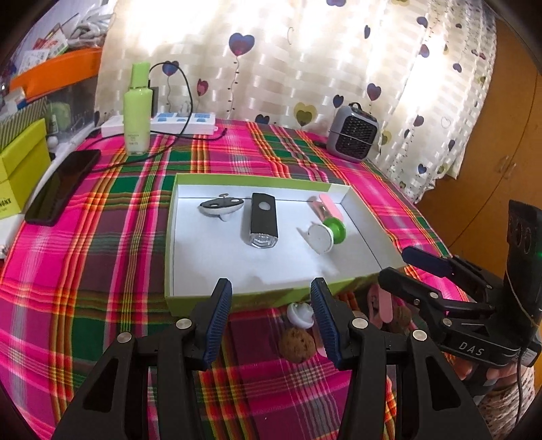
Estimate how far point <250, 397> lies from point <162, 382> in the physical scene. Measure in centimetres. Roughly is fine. I get 10 centimetres.
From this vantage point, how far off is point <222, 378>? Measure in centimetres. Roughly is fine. Around 12 centimetres.
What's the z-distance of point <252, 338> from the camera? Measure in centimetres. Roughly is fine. Approximately 15 centimetres.
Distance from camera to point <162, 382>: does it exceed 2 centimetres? Yes
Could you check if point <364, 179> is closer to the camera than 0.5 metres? Yes
